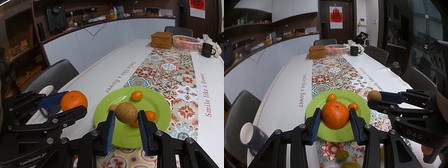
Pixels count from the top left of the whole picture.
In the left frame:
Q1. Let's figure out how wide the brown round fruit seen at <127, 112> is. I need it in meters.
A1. About 0.025 m

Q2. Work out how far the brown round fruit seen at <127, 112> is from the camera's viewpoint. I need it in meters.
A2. About 0.107 m

